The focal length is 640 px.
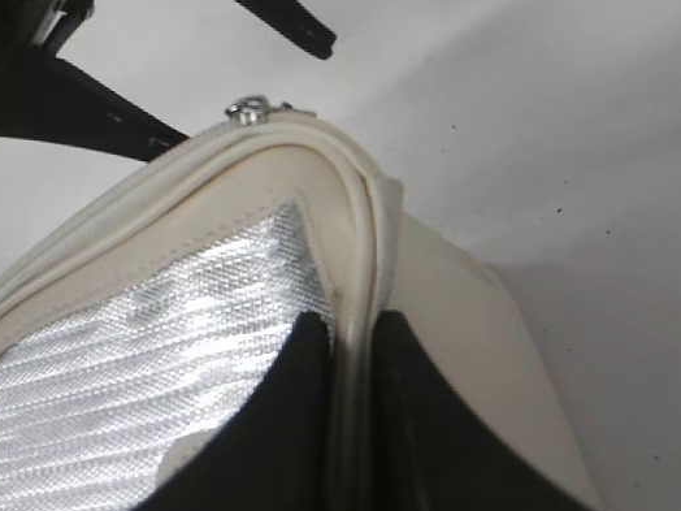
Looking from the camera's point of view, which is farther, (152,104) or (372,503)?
(152,104)

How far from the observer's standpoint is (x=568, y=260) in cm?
22.2

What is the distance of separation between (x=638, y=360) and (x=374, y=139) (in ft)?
0.443

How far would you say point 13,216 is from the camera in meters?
0.392

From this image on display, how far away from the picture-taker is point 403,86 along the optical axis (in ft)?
0.889

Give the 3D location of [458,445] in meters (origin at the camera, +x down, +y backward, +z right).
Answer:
(0.023, -0.077, 0.014)

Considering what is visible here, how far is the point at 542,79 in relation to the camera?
0.789ft

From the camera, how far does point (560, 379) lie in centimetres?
21.6

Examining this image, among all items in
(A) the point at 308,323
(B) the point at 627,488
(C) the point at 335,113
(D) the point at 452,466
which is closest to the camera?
(D) the point at 452,466

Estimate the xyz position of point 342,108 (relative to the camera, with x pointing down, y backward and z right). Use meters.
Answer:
(-0.066, -0.285, 0.001)

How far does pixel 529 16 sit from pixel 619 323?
12.4 cm

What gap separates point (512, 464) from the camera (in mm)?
73

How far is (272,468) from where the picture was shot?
0.073 m

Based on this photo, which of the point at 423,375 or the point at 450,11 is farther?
the point at 450,11

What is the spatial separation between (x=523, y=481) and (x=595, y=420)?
156mm

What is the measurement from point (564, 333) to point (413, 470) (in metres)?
0.162

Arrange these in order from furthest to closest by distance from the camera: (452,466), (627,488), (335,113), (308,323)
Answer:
(335,113) > (627,488) > (308,323) > (452,466)

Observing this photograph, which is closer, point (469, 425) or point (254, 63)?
point (469, 425)

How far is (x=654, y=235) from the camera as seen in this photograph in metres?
0.210

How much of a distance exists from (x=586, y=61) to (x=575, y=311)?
0.305 ft

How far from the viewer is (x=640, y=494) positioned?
0.198 metres

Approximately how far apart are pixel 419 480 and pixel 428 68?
22.4cm

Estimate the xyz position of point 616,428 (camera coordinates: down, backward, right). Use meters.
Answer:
(0.055, -0.205, 0.088)
